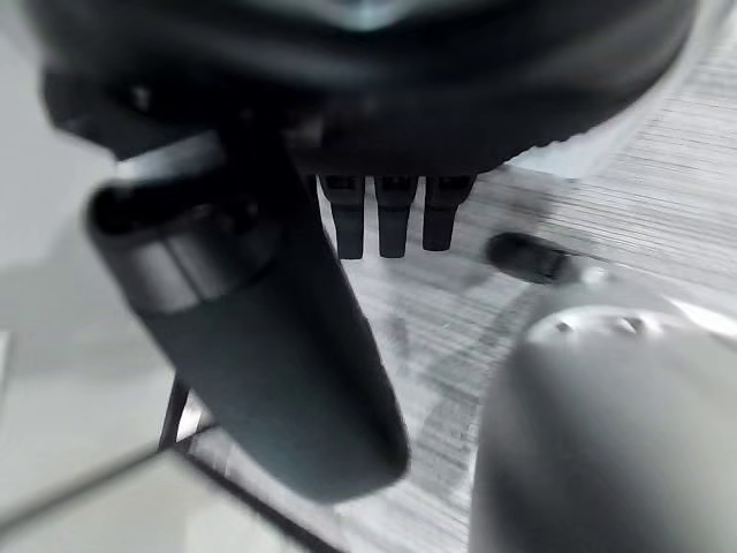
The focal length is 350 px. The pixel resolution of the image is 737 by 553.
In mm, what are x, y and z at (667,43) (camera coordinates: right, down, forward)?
(72, -59, 82)

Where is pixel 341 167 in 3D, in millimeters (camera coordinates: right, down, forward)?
(-5, -21, 61)

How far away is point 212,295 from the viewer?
56 mm

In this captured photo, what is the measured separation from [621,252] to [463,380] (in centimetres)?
31.5

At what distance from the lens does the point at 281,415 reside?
6.5 cm

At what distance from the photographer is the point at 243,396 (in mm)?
62

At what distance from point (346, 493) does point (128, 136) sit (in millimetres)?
89

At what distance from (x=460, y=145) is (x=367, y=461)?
0.236ft

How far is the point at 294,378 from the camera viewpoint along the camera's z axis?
0.06m

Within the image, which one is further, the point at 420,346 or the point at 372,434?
the point at 420,346

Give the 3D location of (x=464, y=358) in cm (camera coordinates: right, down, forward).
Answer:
(17.0, 12.3, 60.8)

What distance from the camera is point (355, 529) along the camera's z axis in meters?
0.73

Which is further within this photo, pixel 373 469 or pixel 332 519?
pixel 332 519

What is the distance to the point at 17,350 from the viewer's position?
1.687ft

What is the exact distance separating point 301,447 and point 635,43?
0.331 ft

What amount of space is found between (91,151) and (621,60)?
0.67 meters

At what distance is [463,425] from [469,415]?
0.02 meters

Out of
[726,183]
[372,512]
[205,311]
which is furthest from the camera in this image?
[372,512]

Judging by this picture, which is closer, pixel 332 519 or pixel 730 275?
pixel 730 275

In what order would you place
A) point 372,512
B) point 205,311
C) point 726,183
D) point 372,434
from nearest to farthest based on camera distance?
1. point 205,311
2. point 372,434
3. point 726,183
4. point 372,512

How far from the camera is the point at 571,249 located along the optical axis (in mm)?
542

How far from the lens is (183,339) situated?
0.06 meters

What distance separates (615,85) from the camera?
0.215 ft
